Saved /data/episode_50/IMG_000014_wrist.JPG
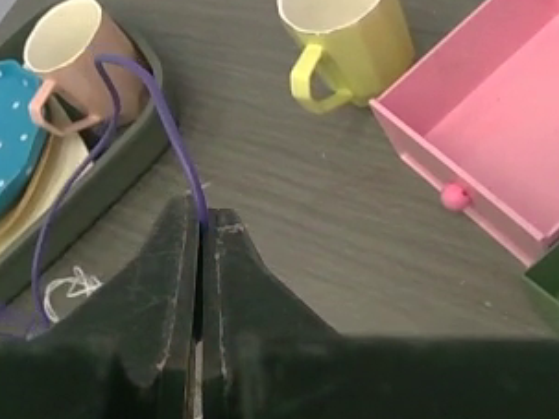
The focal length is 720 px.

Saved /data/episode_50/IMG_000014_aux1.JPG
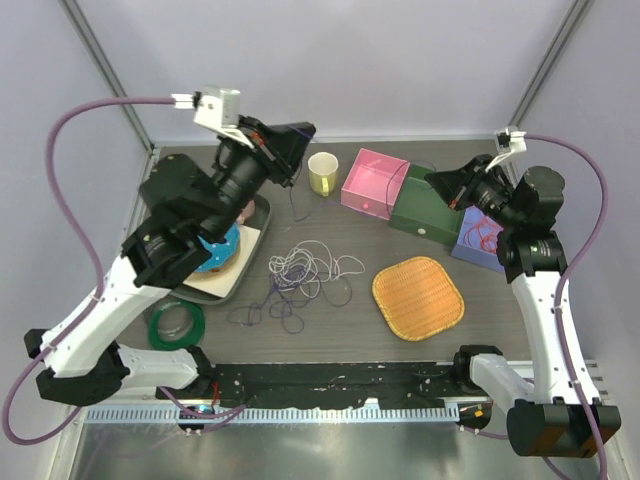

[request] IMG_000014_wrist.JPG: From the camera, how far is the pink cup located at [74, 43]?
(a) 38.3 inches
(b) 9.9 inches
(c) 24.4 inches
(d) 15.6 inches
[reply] c
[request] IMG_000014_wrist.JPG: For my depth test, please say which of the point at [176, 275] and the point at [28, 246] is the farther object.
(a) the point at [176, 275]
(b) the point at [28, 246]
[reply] b
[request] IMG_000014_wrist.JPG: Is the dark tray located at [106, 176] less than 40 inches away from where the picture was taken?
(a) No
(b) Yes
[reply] b
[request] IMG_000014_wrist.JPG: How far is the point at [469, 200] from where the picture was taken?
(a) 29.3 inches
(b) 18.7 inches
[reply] b
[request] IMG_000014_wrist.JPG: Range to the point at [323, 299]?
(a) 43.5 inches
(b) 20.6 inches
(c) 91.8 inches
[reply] b
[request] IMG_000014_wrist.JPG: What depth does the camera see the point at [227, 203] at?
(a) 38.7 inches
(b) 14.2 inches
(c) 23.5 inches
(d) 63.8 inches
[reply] c
